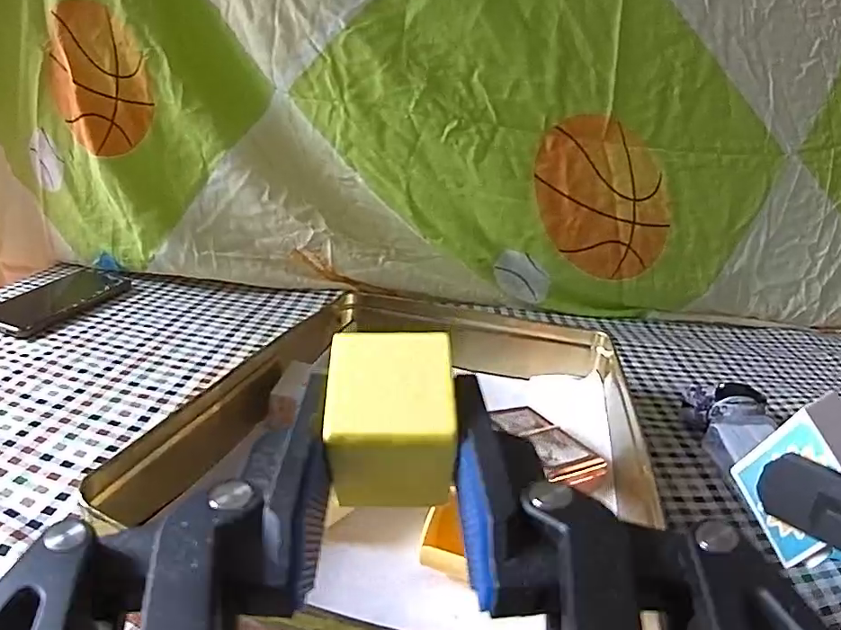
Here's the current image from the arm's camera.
Prompt: Would the camera flash's light be weaker by the time it reached the yellow block seen at column 389, row 426 than at the dark phone?
Response: no

Prompt: From the camera's angle, does the dark phone head right if it's pushed away from the yellow block seen at column 389, row 426?
Response: no

Prompt: Suppose the dark phone is to be moved into the yellow block seen at column 389, row 426's column of the photo. Is the needed shift toward the right?
Response: yes

Prompt: Suppose one were moved onto the camera's line of sight to the other, both keeping their distances. Which of the dark phone or the yellow block seen at column 389, row 426 would be blocked?
Response: the dark phone

